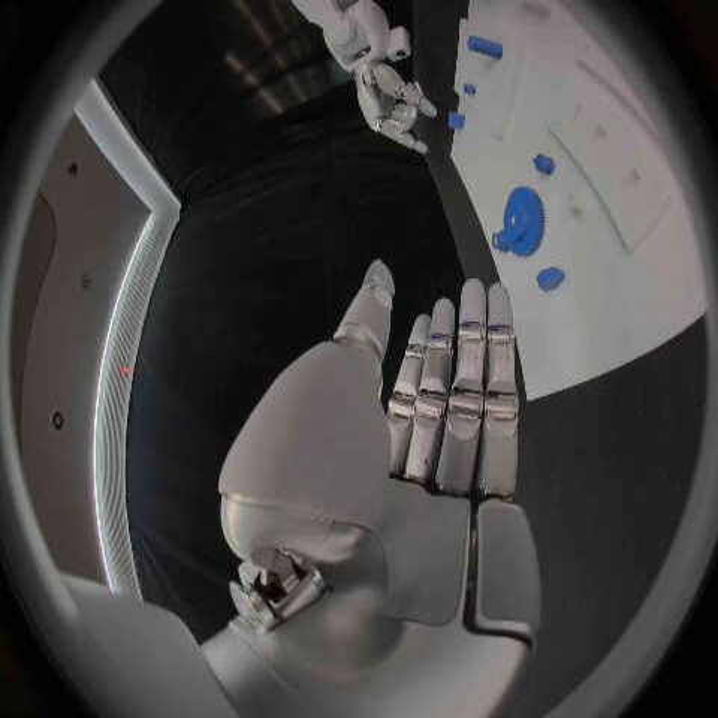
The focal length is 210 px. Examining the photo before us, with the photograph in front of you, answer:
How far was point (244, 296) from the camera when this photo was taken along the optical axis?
836 mm

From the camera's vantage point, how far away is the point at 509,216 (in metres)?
0.170

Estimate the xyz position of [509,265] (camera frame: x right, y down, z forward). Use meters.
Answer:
(0.177, -0.092, 0.203)

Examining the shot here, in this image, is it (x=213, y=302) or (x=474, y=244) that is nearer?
(x=474, y=244)

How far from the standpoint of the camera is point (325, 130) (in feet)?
3.533

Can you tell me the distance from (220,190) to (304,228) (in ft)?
3.213

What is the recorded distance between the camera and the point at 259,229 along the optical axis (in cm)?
93.6

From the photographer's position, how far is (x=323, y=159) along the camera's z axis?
1008 millimetres

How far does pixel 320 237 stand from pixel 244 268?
1.338ft

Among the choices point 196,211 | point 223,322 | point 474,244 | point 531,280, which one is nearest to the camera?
point 531,280

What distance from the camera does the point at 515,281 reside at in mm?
197

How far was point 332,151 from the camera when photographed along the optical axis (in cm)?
102.0

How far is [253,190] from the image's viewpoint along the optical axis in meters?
1.036

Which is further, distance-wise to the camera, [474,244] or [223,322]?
[223,322]

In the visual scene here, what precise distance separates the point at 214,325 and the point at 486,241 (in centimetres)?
104.7

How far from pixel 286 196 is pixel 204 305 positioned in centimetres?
64.8

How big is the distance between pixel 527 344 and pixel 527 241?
92mm

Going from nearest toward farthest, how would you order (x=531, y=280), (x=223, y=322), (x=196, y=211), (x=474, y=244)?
(x=531, y=280) < (x=474, y=244) < (x=223, y=322) < (x=196, y=211)

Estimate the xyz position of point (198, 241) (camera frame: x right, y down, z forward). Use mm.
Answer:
(-1094, -628, 1012)

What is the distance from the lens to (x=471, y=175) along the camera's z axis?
233 millimetres

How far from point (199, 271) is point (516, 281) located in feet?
4.559

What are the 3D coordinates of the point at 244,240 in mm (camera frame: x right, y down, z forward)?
(-644, -521, 935)

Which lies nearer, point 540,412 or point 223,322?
point 540,412
